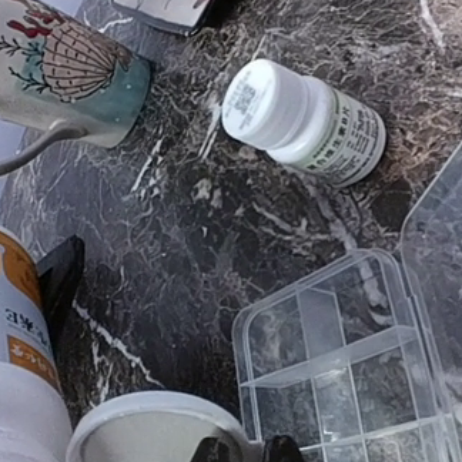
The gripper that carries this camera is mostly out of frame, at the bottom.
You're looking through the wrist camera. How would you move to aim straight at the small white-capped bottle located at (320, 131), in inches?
It needs 0.8 inches right and 1.8 inches up.
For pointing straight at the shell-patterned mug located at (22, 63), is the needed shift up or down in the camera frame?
I'd say up.
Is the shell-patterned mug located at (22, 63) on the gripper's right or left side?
Hmm, left.
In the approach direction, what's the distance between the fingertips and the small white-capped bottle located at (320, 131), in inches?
The small white-capped bottle located at (320, 131): 3.0 inches.
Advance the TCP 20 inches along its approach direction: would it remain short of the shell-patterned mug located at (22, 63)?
Nope
